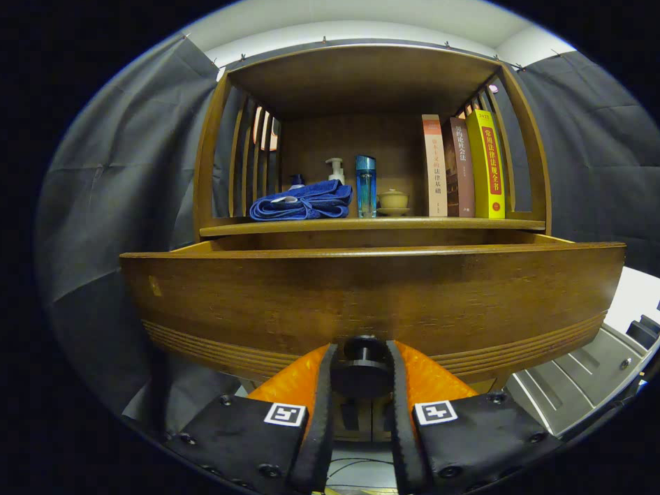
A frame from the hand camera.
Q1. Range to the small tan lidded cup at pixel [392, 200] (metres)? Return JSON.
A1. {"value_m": 0.561}

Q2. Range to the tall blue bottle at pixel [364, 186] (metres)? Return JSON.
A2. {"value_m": 0.590}

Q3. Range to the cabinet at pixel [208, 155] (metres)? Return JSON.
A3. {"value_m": 0.349}

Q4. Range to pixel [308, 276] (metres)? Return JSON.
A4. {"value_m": 0.153}

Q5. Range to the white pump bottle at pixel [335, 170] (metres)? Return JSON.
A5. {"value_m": 0.626}

